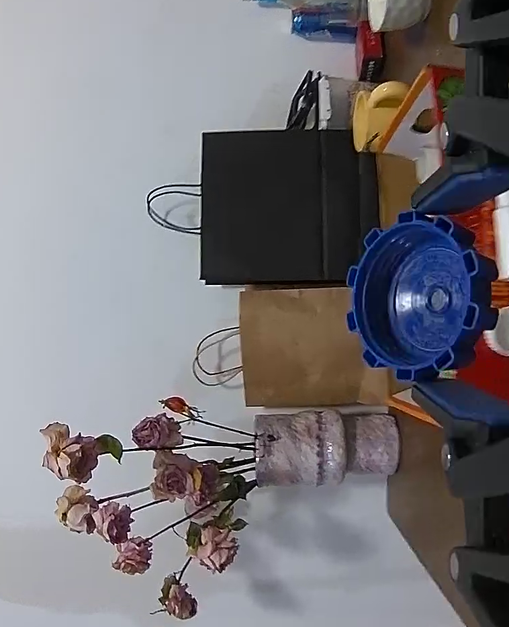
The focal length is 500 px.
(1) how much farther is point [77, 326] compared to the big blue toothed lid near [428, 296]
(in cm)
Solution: 76.0 centimetres
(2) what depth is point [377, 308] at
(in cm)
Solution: 16.3 centimetres
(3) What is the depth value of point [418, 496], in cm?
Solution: 68.5 centimetres
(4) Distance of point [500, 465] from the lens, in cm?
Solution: 7.7 centimetres
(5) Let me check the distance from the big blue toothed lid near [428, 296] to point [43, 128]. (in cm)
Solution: 97.3 centimetres
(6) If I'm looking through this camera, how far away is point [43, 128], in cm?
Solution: 91.0 centimetres
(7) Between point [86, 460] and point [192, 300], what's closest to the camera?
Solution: Point [86, 460]
